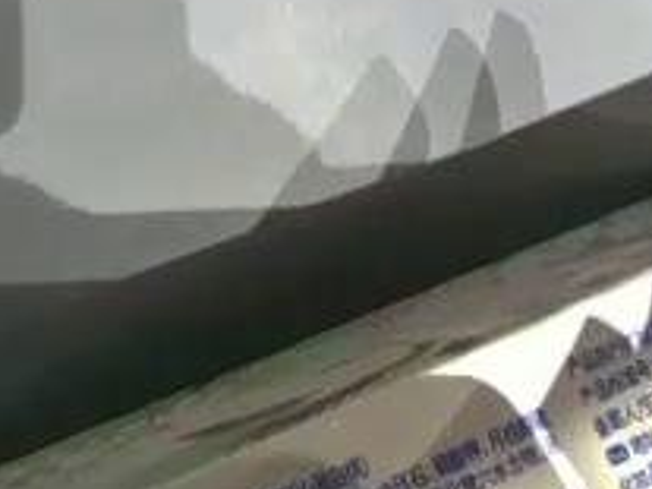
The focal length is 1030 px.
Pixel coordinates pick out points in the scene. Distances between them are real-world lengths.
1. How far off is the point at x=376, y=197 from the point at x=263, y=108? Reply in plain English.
Close to 0.9 inches.
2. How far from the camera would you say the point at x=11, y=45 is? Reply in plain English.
6.0 inches.
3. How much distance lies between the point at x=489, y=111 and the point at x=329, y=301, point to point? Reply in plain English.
Approximately 1.6 inches.
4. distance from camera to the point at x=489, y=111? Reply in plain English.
About 6.8 inches from the camera.
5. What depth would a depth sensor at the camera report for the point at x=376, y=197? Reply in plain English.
Approximately 6.5 inches.
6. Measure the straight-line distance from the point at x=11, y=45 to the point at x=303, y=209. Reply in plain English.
Somewhere around 2.0 inches.
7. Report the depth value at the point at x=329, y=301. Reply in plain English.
I'd say 6.4 inches.
